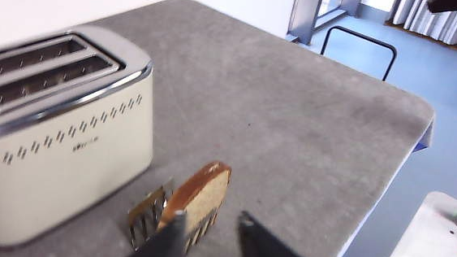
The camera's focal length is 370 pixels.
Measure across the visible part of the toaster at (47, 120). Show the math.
Actual span ~ 22.1 cm
Edge pixels: (26, 42), (74, 215)
Span in pixels = sqrt((74 - 26)**2 + (215 - 42)**2) = 180 px
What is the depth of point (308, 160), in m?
0.623
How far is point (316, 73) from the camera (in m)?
0.852
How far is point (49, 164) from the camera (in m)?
0.395
